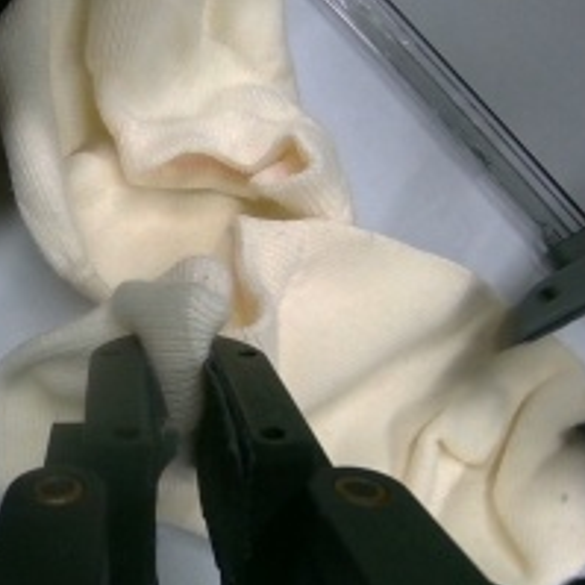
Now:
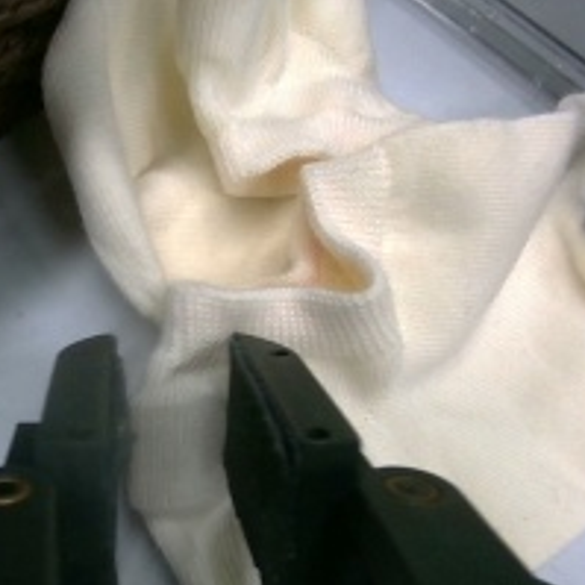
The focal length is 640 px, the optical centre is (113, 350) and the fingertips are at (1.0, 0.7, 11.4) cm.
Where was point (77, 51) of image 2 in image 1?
[22, 31]
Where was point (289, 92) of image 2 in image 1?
[198, 95]
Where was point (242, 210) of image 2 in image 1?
[144, 197]
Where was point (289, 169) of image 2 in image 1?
[182, 165]
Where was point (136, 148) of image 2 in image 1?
[69, 128]
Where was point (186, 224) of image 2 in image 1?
[109, 205]
